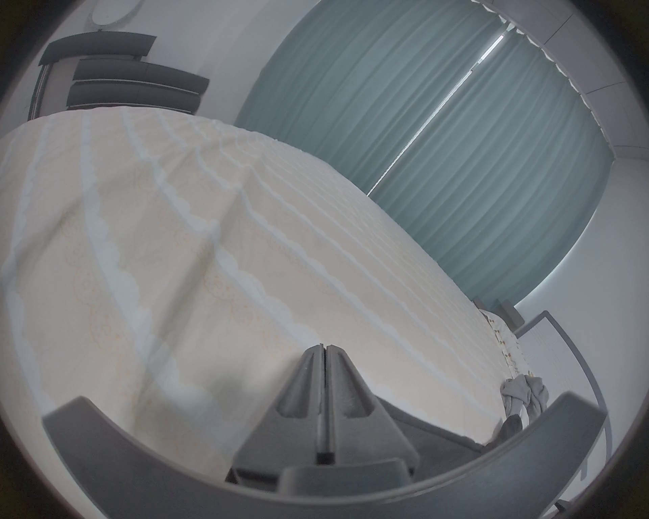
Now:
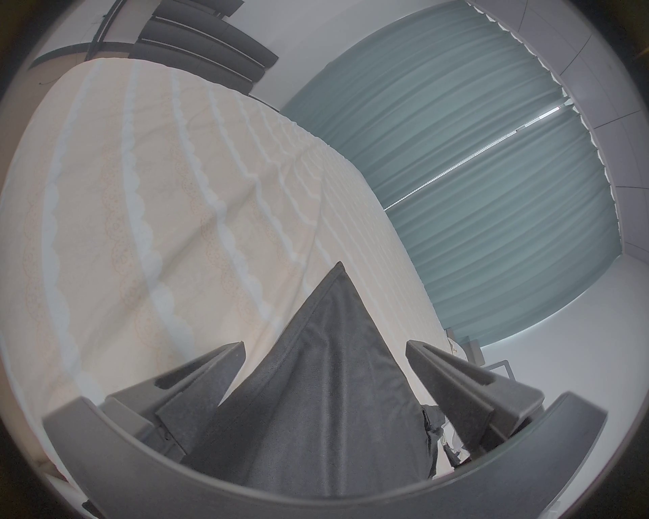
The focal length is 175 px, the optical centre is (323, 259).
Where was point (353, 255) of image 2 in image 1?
[326, 260]
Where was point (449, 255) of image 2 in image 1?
[452, 220]
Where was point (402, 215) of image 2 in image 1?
[388, 194]
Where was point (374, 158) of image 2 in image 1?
[338, 146]
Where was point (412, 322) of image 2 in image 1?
[446, 320]
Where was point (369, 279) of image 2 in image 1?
[368, 291]
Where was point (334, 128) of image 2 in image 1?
[288, 130]
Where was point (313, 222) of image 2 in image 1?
[213, 226]
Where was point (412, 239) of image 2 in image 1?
[408, 215]
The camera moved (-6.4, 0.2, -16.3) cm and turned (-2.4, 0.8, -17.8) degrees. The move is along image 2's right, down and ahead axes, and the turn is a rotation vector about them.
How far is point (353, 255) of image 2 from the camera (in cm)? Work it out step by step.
In image 1: (326, 260)
Lens distortion: small
With the camera's turn undone = (326, 260) rotated by (2.4, -0.8, 17.8) degrees = (324, 253)
Disparity in x = 324 − 353 = -29 px
Pixels from centre = 324 − 323 = 1 px
Depth = (focal length × move right − pixels from centre × move ahead) / disparity = (175 × (-6.4) − 1 × (-16.3)) / (-29) = (-1120 − (-16.3)) / (-29) = -1103.7 / (-29) = 38.1 cm
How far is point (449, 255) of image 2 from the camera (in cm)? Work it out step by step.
In image 1: (452, 220)
Lens distortion: too large to triangulate
Estimated depth ≈ 133.5 cm
